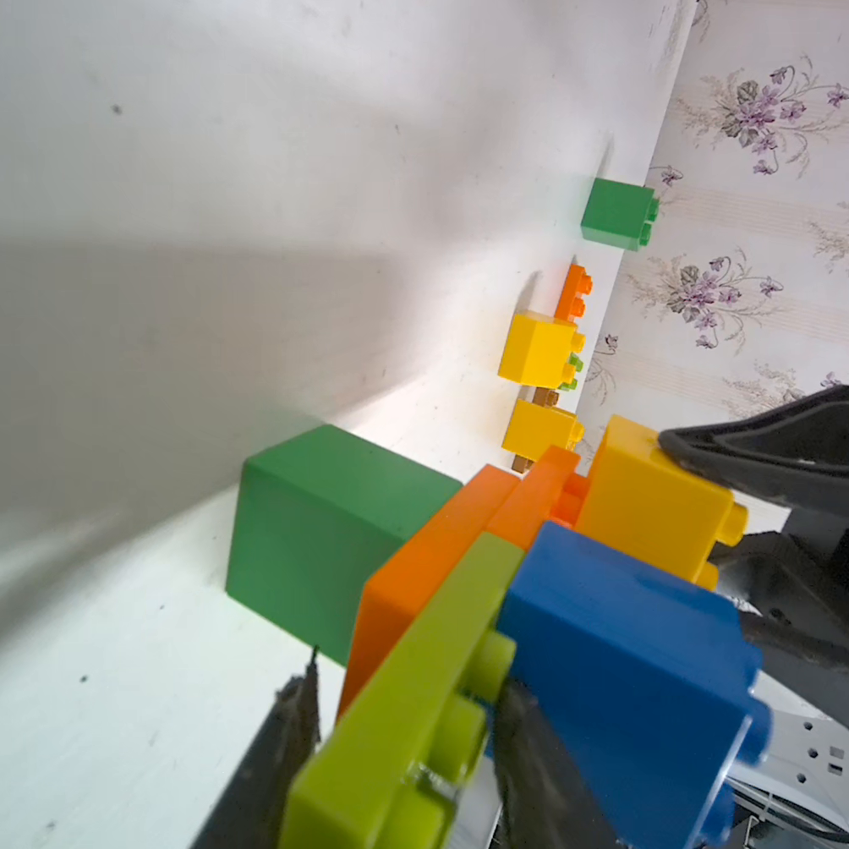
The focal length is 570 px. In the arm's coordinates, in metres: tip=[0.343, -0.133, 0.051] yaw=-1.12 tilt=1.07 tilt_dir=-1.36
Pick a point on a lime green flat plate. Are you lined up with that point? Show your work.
Lime green flat plate: pixel (397, 763)
Where the gripper would land if it went straight down: (193, 573)
Error right in the image ≈ -0.017 m (measured parallel to the ground, though from here the point appears right of the landing spot)
Error up in the image ≈ 0.031 m (measured parallel to the ground, though from here the point appears below the landing spot)
Image right, in the arm's axes = (cos(yaw), sin(yaw)) = (cos(-1.12), sin(-1.12)) = (0.436, -0.900)
Image up, in the arm's axes = (-sin(yaw), cos(yaw)) = (0.900, 0.436)
Move = error right × image right + error up × image up = -0.017 × (0.436, -0.900) + 0.031 × (0.900, 0.436) = (0.020, 0.029) m
Target = tip + move = (0.343, -0.133) + (0.020, 0.029) = (0.363, -0.104) m
Distance to move = √(0.020² + 0.029²) = 0.035 m
Lined up (within 0.02 m)? 0.035 ≥ 0.02, so no
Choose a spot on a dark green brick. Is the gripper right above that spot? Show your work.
Dark green brick: pixel (317, 534)
Where the gripper would land if it went straight down: (193, 573)
Error right in the image ≈ 0.016 m
Error up in the image ≈ 0.004 m
Image right, in the arm's axes = (cos(yaw), sin(yaw)) = (cos(-1.12), sin(-1.12)) = (0.436, -0.900)
Image up, in the arm's axes = (-sin(yaw), cos(yaw)) = (0.900, 0.436)
Move = error right × image right + error up × image up = 0.016 × (0.436, -0.900) + 0.004 × (0.900, 0.436) = (0.011, -0.013) m
Target = tip + move = (0.343, -0.133) + (0.011, -0.013) = (0.354, -0.146) m
Distance to move = √(0.011² + (-0.013)²) = 0.017 m
Lined up (within 0.02 m)? 0.017 < 0.02, so yes
